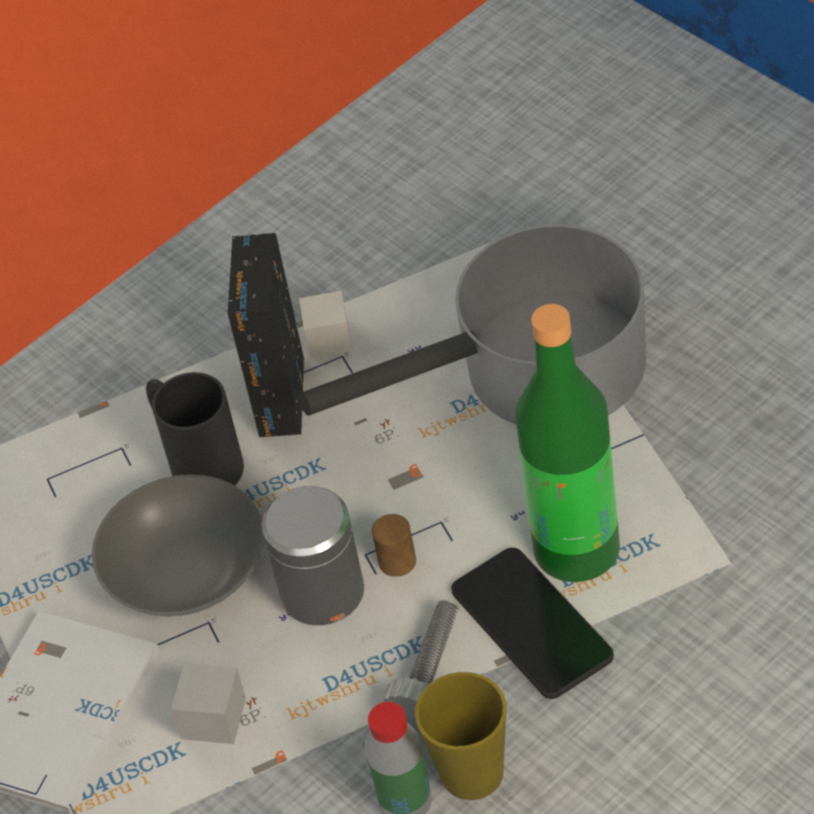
**Question:** Looking at this photo, what's the depth of the cylinder at (394, 544), in m? Roughly is fine.
**Answer:** 2.2 m

**Question:** Looking at this photo, what's the depth of the book at (64, 706), in m? Roughly is fine.
**Answer:** 2.2 m

**Question:** Looking at this photo, what's the depth of the box at (266, 334), in m? Roughly is fine.
**Answer:** 2.3 m

